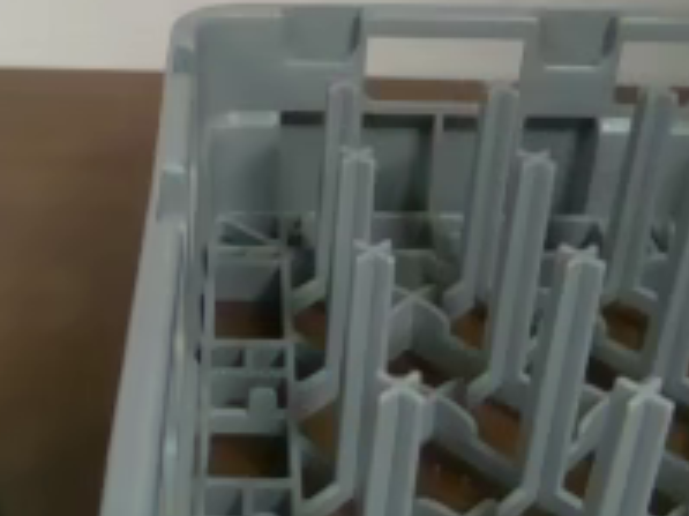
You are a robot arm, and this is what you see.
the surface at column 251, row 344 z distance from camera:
39 centimetres
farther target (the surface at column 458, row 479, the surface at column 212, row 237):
the surface at column 212, row 237
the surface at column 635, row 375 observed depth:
39 centimetres
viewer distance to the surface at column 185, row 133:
32 centimetres
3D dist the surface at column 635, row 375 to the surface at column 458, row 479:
8 centimetres
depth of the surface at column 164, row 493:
22 centimetres
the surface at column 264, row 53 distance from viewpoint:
42 centimetres
